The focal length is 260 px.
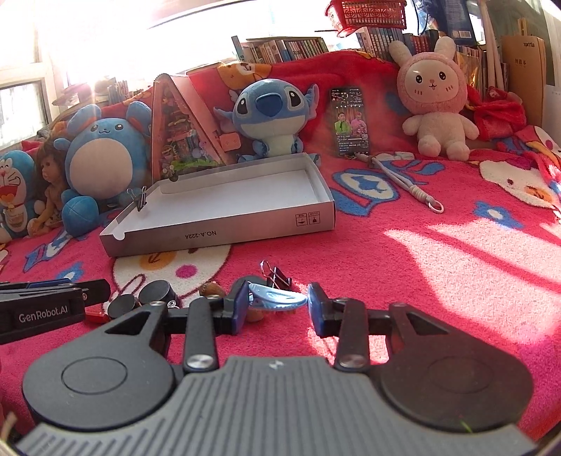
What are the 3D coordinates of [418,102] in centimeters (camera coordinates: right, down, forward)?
(29.9, -25.5, 45.1)

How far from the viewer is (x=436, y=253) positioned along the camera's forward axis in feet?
0.709

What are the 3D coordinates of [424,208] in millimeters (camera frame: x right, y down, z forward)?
(188, -19, 297)

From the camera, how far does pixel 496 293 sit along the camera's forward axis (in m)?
0.154

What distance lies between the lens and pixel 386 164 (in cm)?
44.5

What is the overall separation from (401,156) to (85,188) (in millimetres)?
648

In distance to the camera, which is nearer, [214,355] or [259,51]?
[214,355]

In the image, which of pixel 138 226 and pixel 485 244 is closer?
pixel 485 244

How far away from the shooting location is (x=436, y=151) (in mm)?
434

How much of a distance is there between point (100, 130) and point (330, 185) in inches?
18.17

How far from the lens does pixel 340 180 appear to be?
406mm

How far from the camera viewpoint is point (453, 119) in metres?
0.421

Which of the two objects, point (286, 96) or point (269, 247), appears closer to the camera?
point (269, 247)

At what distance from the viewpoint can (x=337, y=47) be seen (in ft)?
1.765

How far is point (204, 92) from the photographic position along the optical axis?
0.515 meters

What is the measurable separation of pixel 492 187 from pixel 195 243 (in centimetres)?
43.3

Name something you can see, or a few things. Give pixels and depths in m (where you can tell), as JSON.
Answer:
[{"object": "black binder clip", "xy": [279, 273], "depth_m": 0.217}, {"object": "white cord", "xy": [407, 182]}, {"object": "blue hair clip", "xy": [277, 298]}]

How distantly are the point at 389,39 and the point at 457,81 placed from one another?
219mm
